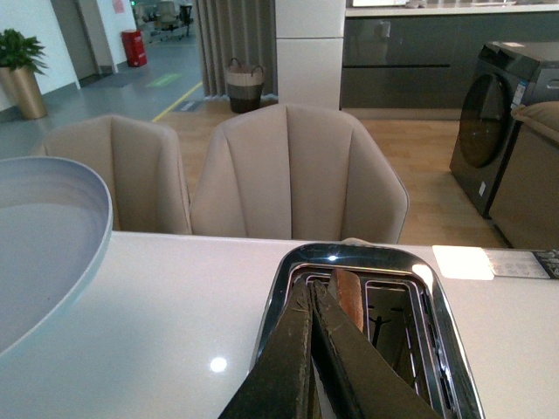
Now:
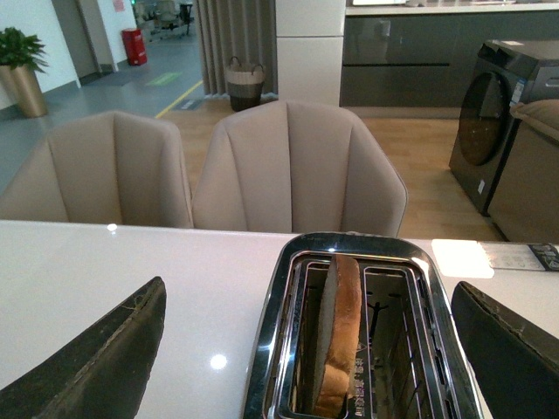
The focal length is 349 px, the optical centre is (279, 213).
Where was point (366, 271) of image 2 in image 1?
[367, 285]
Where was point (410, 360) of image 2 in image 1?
[414, 380]
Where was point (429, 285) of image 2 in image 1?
[432, 300]
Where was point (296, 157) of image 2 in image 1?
[296, 161]
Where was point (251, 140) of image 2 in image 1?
[251, 144]
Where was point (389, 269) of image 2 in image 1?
[392, 283]
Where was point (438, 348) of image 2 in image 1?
[442, 368]
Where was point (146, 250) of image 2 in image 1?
[143, 256]
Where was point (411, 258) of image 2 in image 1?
[414, 271]
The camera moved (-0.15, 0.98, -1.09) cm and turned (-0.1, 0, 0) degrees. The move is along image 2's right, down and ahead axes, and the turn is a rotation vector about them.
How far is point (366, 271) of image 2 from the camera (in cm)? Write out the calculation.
Match in image 1: (367, 285)
Lens distortion: small
Corrected for the turn = (367, 285) rotated by (0.1, 0, 0) degrees = (367, 284)
Shift in y = 284 - 271 = 13 px
Pixels from centre = 284 - 213 = 71 px
Depth = (focal length * move down - pixels from centre * move ahead) / shift = (349 * 0.98 - 71 * (-1.09)) / 13 = (342.02 - (-77.39)) / 13 = 419.41 / 13 = 32.3 cm
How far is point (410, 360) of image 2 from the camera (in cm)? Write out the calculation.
Match in image 1: (414, 380)
Lens distortion: small
Corrected for the turn = (414, 380) rotated by (0.1, 0, 0) degrees = (414, 379)
Shift in y = 379 - 360 = 19 px
Pixels from centre = 379 - 213 = 166 px
Depth = (focal length * move down - pixels from centre * move ahead) / shift = (349 * 0.98 - 166 * (-1.09)) / 19 = (342.02 - (-180.94)) / 19 = 522.96 / 19 = 27.5 cm
